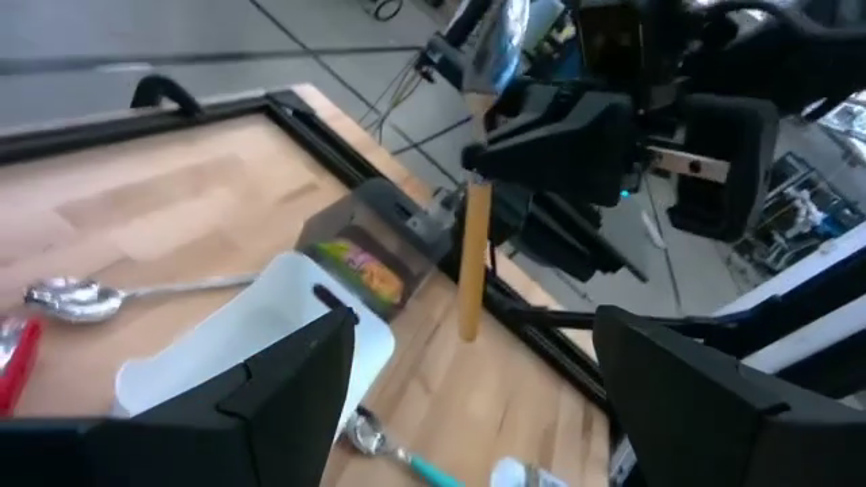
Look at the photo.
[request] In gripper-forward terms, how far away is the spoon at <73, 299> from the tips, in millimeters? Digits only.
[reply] 199
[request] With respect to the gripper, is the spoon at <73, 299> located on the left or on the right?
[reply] left
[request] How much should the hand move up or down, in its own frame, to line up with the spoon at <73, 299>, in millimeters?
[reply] 95 down
